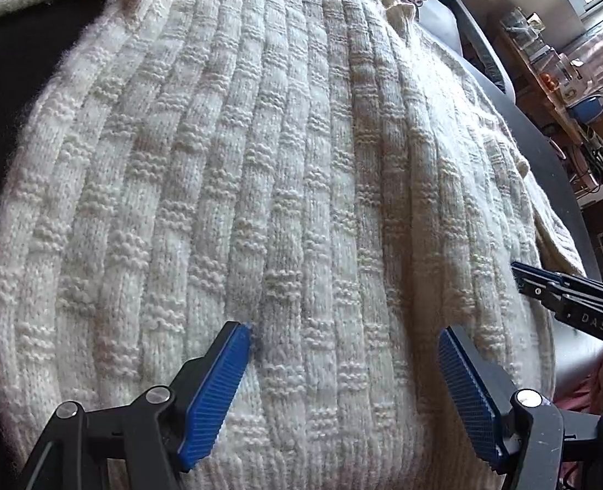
Where along the depth axis is the point at (x=296, y=185), counting from the camera?
Answer:
The point at (x=296, y=185) sits about 6.4 inches away.
Where along the depth axis is the point at (x=195, y=298), counting from the camera?
Answer:
The point at (x=195, y=298) sits about 4.8 inches away.
Where along the depth axis is the point at (x=562, y=57), counting from the camera?
Answer:
The point at (x=562, y=57) sits about 37.7 inches away.
Where along the depth axis is the point at (x=518, y=80), counting from the camera?
Answer:
The point at (x=518, y=80) sits about 40.9 inches away.
Where along the depth axis is the point at (x=475, y=403), counting from the camera?
Answer:
The point at (x=475, y=403) sits about 3.1 inches away.
